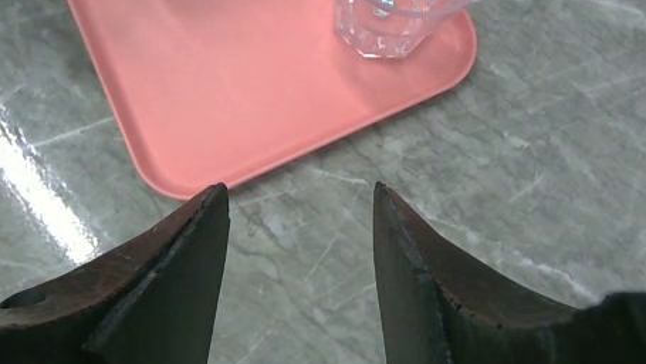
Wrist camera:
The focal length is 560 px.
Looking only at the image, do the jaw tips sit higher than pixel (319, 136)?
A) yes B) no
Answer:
B)
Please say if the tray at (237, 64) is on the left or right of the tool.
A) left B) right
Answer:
A)
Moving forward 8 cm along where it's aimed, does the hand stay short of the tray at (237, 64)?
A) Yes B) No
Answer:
A)
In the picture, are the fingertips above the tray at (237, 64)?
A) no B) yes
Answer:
A)
